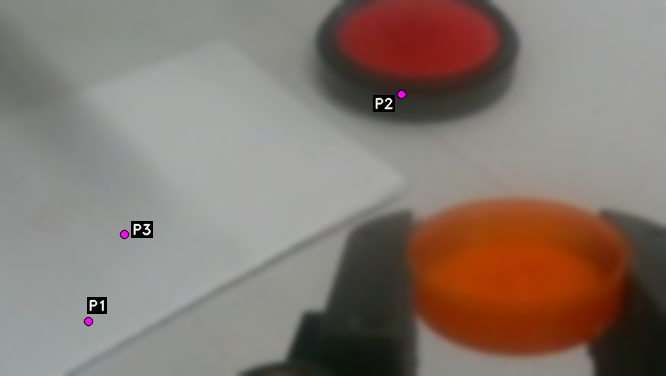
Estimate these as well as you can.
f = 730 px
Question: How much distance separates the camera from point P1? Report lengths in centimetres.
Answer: 18.4 centimeters.

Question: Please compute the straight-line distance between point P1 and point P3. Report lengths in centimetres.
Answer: 2.9 centimeters.

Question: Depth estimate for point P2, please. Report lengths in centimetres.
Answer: 22.7 centimeters.

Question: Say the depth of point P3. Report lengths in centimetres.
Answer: 20.5 centimeters.

